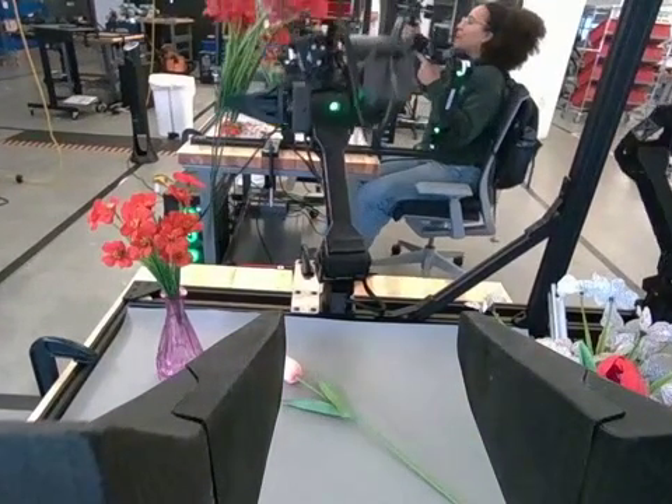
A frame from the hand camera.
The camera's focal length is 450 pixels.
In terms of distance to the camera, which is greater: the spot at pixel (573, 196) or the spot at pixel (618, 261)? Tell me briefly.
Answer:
The spot at pixel (618, 261) is deeper.
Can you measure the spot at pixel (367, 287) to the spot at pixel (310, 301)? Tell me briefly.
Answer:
Around 115 mm.
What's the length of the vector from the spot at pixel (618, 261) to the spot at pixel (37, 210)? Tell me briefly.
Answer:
They're about 3962 mm apart.
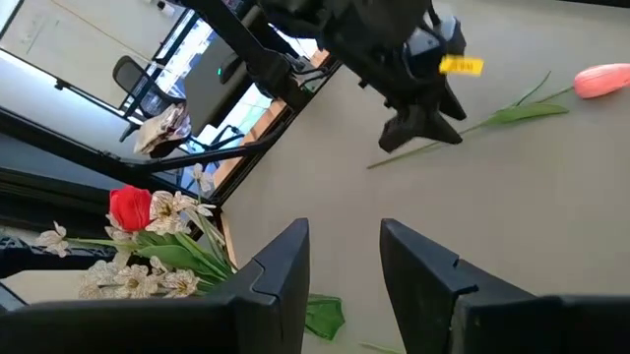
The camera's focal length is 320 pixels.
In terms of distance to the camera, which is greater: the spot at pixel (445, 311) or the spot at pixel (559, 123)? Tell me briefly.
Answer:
The spot at pixel (559, 123) is deeper.
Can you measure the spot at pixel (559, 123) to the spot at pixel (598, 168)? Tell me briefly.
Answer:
Around 71 mm.
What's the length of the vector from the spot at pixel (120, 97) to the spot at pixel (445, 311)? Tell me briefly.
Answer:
They're about 3562 mm apart.
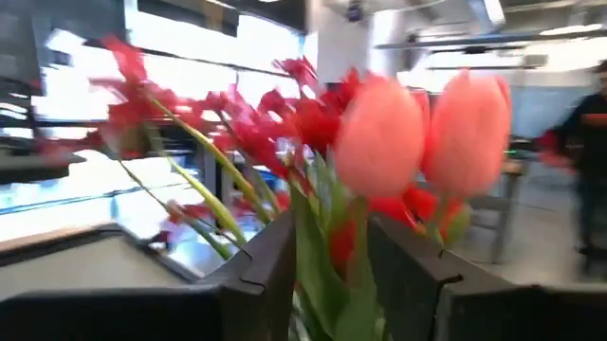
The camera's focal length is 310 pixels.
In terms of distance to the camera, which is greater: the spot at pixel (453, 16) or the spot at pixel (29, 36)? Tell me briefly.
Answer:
The spot at pixel (453, 16) is deeper.
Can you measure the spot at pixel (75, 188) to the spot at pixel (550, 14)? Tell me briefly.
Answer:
Around 6004 mm.
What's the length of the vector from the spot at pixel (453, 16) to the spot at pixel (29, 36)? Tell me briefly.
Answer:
They're about 5255 mm apart.
